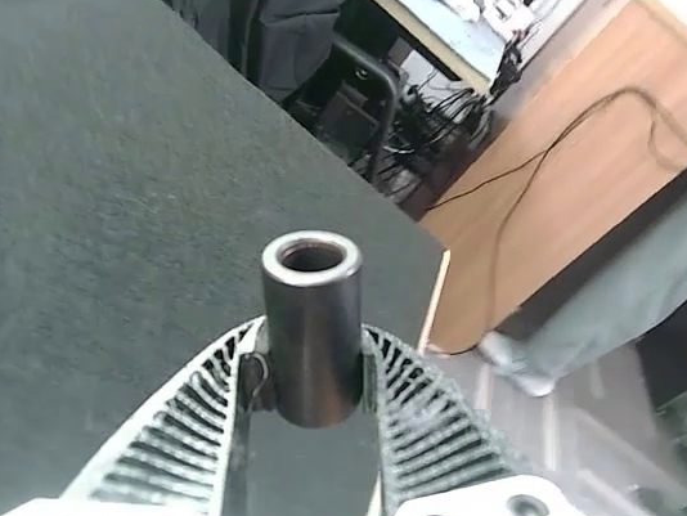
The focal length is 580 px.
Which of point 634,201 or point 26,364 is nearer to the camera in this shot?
point 26,364

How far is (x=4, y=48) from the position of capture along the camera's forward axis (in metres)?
0.297

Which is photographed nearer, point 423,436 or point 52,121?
point 423,436

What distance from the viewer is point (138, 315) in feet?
0.820

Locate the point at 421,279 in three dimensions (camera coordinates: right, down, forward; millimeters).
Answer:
(55, 15, 415)

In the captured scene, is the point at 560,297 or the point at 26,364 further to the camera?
the point at 560,297

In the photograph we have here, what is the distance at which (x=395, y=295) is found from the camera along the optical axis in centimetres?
38.4

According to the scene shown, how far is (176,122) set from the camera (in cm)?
34.8

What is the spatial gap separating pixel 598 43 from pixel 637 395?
144.3 cm

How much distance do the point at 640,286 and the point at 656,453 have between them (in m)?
0.816

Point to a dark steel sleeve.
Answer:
(311, 303)

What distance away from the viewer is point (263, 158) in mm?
382

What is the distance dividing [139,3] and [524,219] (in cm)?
100.7

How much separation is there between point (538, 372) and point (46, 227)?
157.7 centimetres

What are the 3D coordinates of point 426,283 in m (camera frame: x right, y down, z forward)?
(0.059, 0.018, 0.418)

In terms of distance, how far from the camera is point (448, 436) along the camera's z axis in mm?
95

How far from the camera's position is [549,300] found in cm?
157.4

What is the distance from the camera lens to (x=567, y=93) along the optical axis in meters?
1.089
